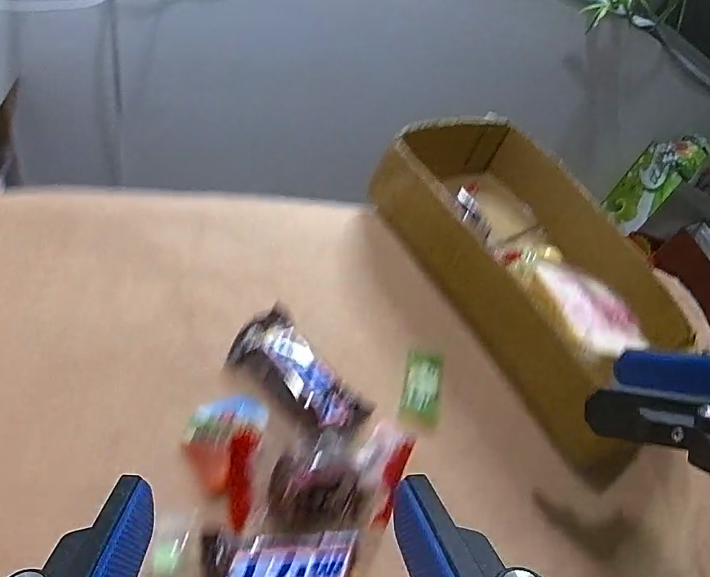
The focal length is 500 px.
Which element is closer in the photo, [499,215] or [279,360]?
[279,360]

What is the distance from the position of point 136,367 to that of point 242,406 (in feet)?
0.201

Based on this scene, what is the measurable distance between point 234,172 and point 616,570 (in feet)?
2.481

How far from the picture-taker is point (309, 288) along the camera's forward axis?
1.024ft

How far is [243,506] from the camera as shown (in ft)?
0.680

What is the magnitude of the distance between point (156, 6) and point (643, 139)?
89.3cm

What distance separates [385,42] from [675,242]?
2.074 feet

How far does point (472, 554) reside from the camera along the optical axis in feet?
0.270

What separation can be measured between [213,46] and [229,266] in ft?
1.528

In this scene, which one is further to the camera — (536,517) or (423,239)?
(423,239)

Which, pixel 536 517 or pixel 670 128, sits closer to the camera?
pixel 536 517

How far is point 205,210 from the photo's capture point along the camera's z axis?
322 millimetres

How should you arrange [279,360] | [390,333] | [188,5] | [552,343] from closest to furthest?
[279,360] → [552,343] → [390,333] → [188,5]

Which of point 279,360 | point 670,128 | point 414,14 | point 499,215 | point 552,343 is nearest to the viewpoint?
point 279,360

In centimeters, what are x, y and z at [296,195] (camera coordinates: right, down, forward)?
(-9.9, -16.5, 87.1)

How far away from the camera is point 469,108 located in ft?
2.547

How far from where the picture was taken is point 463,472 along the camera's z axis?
0.272 meters

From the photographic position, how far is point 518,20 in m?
0.649

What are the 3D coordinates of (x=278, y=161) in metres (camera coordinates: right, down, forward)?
(-0.120, -0.211, 0.802)

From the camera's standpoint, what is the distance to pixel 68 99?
2.021 feet

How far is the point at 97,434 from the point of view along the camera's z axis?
0.211 metres

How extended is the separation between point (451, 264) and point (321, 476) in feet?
0.581

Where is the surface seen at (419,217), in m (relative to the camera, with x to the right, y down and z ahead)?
(0.045, -0.049, 0.341)
